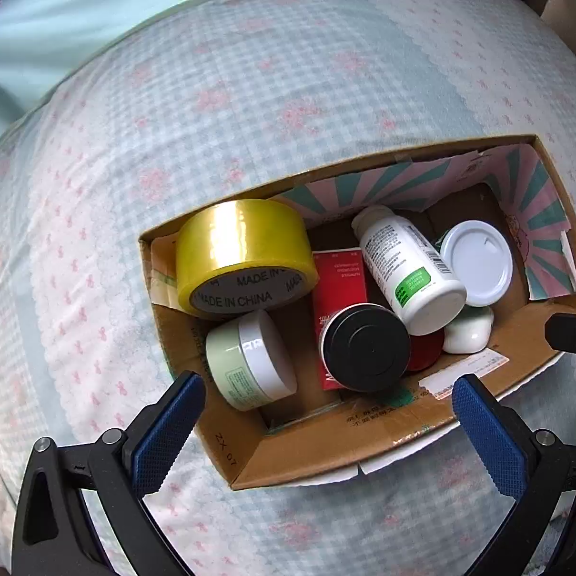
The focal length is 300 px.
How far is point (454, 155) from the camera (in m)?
0.18
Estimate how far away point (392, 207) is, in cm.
24.9
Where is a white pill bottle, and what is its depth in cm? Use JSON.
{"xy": [409, 269], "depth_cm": 18.1}
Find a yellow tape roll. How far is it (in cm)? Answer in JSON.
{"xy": [240, 253], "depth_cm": 14.9}
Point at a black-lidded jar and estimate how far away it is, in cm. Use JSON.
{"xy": [366, 346], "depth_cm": 16.6}
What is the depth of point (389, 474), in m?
0.24
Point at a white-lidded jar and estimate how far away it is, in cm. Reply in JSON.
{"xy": [476, 262], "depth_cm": 21.2}
